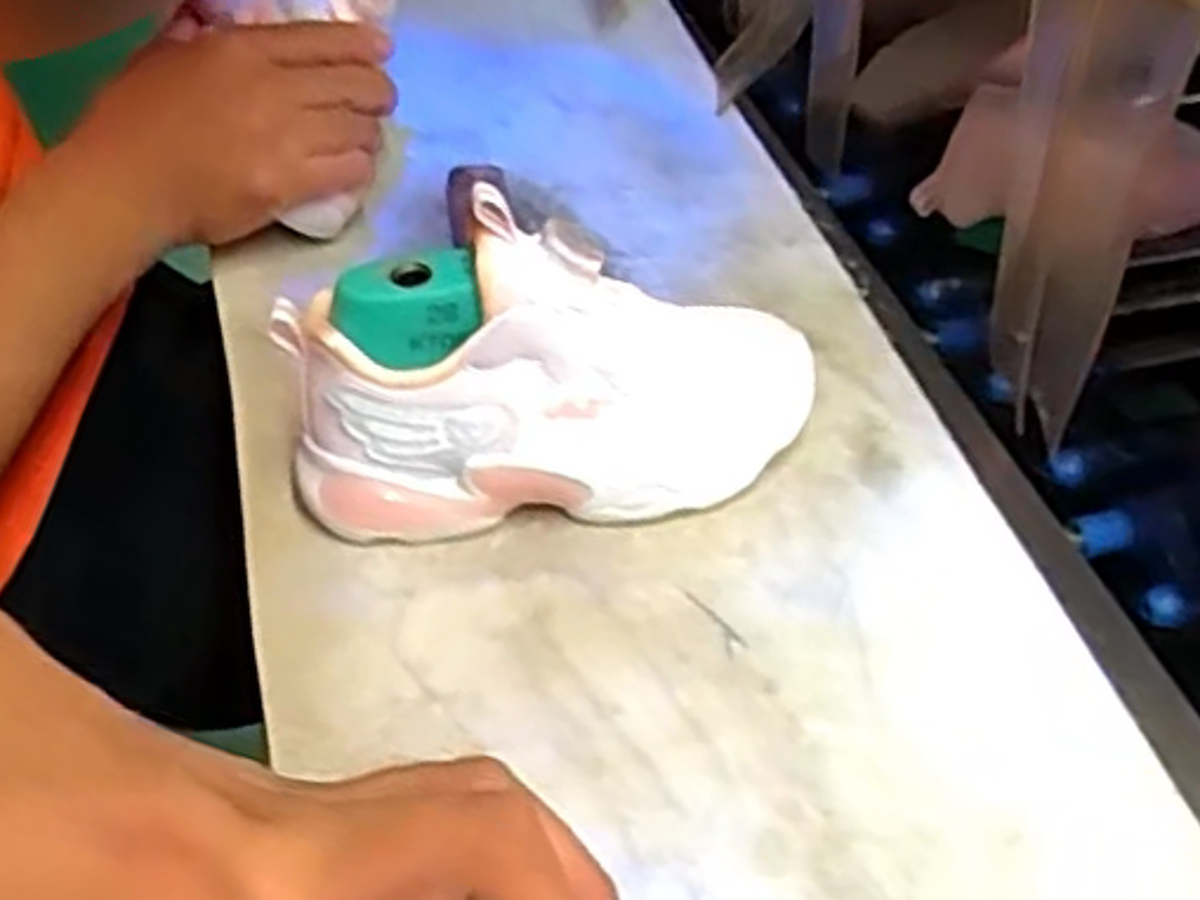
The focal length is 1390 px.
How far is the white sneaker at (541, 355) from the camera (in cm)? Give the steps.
Opposite edges: (300, 400), (813, 352)
True size across the line of sight ≈ 18.8 cm
Size in the image = sqrt((813 - 300)^2 + (400 - 352)^2) = 515 px
Depth = focal length * true size / size in the image = 1390 * 18.8 / 515 = 50.7 cm
